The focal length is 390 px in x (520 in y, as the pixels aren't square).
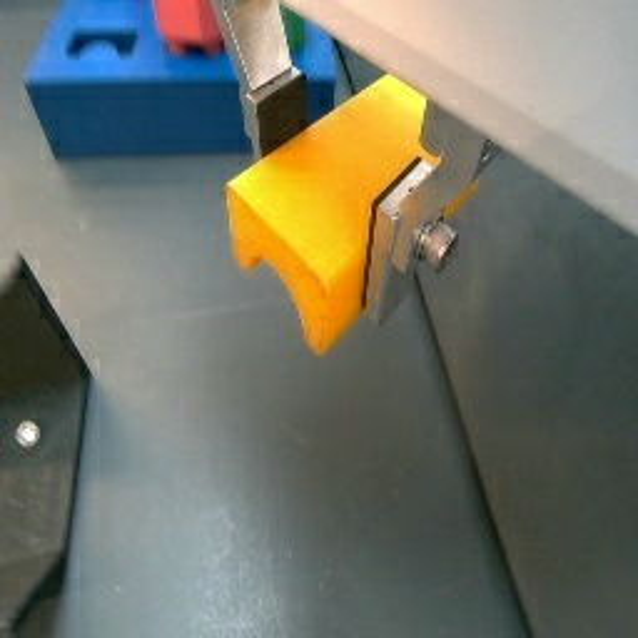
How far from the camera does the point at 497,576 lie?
185mm

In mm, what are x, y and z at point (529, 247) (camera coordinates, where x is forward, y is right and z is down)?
(209, 118, -29)

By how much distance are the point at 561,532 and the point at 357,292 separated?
5.02 inches

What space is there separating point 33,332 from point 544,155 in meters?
0.215

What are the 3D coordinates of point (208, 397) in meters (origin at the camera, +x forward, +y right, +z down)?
(0.223, -0.059, 0.034)

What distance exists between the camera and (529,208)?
0.705 feet

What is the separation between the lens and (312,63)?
302mm

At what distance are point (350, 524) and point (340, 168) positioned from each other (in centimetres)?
13.0

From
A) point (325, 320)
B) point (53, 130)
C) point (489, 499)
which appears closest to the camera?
point (325, 320)

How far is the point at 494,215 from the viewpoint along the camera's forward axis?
0.229m

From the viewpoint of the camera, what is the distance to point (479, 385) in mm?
211

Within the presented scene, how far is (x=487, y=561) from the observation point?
18.9 centimetres

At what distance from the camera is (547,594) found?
16.8cm

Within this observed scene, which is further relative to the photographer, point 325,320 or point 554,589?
point 554,589

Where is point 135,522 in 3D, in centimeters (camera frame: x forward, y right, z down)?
(19.1, -8.7, 7.5)

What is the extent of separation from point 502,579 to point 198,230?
9.69 inches

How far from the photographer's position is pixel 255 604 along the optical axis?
0.580ft

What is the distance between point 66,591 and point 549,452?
228 millimetres

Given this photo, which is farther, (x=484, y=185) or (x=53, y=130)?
(x=53, y=130)

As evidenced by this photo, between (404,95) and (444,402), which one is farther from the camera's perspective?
(444,402)

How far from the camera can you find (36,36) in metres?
0.404

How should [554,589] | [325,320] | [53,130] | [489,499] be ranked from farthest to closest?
[53,130]
[489,499]
[554,589]
[325,320]
